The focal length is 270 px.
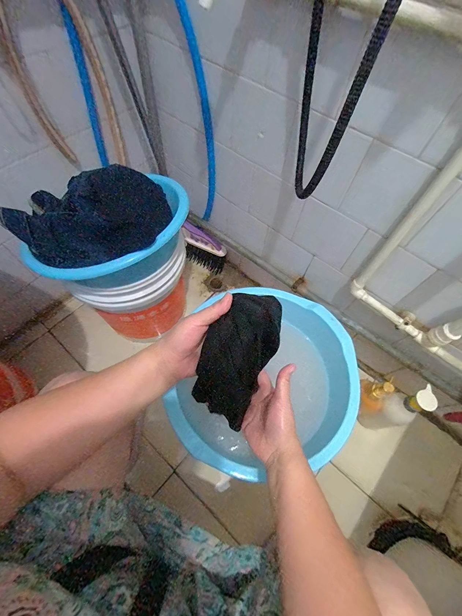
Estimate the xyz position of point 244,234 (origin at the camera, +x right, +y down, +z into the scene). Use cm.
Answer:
(4.3, -23.2, 85.0)

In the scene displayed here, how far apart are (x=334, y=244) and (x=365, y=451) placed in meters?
0.607

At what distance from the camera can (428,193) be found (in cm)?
42.4

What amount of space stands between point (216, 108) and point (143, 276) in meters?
0.408

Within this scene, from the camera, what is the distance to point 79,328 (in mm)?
950

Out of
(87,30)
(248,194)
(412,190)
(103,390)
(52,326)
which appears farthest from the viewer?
(52,326)

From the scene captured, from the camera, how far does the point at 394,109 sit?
1.312ft

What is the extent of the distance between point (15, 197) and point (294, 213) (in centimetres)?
69.6

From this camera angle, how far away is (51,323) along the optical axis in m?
0.896

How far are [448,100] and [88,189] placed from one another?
624 mm

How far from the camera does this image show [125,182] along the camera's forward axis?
1.941ft

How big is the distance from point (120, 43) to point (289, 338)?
0.737 metres

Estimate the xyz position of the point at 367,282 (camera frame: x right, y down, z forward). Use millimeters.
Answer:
(315, -58, 621)

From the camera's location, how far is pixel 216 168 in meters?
0.717

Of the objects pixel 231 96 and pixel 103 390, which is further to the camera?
pixel 231 96

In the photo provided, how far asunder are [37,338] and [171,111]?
2.613 feet

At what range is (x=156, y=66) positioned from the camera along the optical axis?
0.634 meters

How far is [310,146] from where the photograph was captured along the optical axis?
1.603 ft

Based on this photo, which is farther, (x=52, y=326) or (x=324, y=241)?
(x=52, y=326)

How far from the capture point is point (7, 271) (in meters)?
0.720

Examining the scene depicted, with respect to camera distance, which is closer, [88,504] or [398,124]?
[88,504]

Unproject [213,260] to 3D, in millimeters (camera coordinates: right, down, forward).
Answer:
(-66, -176, 1004)

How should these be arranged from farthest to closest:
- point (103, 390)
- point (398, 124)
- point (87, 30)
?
point (87, 30)
point (398, 124)
point (103, 390)
